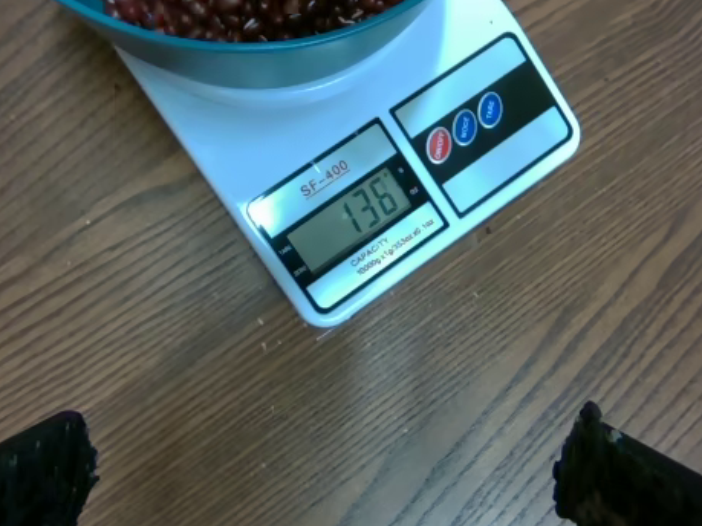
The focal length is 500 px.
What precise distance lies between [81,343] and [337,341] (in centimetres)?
11.0

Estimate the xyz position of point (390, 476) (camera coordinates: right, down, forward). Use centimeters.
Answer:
(1.7, 9.4, 21.8)

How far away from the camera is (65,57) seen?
22.0cm

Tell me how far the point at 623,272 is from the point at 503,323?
65mm

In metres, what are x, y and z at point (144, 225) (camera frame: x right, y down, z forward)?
(-0.091, -0.017, 0.217)

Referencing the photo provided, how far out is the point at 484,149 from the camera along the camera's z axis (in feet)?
0.72

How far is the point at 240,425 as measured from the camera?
0.699 feet

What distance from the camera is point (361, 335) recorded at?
0.22 m

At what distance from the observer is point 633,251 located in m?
0.24

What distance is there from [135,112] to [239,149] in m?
0.06

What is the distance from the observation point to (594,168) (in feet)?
0.80

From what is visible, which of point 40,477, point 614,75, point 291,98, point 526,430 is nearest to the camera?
point 40,477

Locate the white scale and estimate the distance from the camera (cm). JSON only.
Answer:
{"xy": [503, 127], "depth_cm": 22.1}

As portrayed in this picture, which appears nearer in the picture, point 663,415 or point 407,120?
point 407,120

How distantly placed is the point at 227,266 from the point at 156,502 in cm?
10.4

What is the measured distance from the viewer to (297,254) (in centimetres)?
20.5

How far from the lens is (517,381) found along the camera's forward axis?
0.23 m
